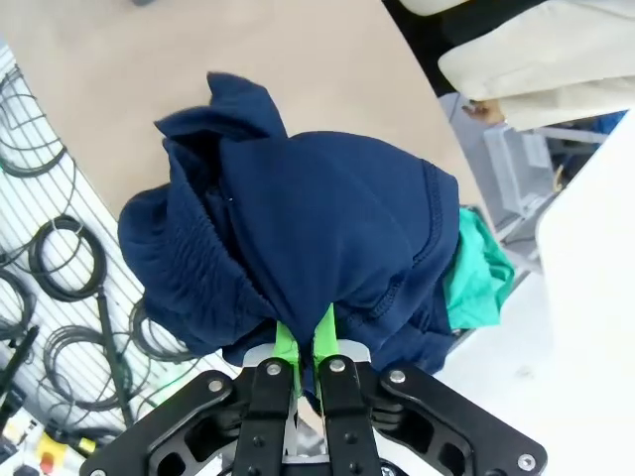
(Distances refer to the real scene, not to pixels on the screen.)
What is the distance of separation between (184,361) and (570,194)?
3.608ft

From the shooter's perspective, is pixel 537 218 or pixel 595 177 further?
pixel 537 218

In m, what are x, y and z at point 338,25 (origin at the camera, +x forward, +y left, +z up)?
(0.545, -0.036, 0.384)

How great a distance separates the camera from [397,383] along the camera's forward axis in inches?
3.89

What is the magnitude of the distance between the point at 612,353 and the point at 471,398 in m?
0.779

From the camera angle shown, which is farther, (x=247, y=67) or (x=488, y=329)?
(x=488, y=329)

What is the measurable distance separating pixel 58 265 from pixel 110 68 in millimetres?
409

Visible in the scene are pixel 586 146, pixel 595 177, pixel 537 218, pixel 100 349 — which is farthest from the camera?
pixel 537 218

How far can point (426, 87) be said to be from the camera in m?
0.623

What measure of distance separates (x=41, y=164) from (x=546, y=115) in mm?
1079

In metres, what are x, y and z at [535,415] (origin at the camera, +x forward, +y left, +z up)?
(1.337, -1.012, -0.782)

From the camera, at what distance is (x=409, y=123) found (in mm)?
630

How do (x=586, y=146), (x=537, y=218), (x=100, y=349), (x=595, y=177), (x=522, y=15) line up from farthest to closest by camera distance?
(x=537, y=218), (x=586, y=146), (x=595, y=177), (x=100, y=349), (x=522, y=15)

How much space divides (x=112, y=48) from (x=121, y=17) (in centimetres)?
5.5

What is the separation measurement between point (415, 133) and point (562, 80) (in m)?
0.341

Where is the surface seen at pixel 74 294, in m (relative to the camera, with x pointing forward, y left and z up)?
(0.631, 0.506, -0.098)

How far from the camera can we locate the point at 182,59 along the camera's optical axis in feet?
1.590

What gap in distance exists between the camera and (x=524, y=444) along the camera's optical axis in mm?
70

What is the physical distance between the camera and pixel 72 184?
1.927ft

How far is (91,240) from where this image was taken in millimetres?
619

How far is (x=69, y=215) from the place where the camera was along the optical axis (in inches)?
23.45

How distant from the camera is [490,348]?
180.5 centimetres

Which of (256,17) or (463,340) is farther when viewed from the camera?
(463,340)
